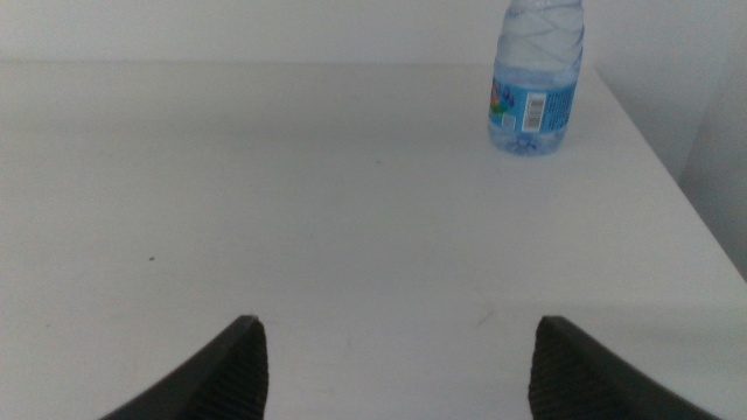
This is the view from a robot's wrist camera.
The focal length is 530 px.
Moving straight along its axis, the tool tip reaches the level of the bottle after 12 in.
Compared with the fingertips, the bottle sits off to the side by 5 in right.
In the gripper's frame, the bottle sits relative to its pointing line, up or down, at 2 in up.
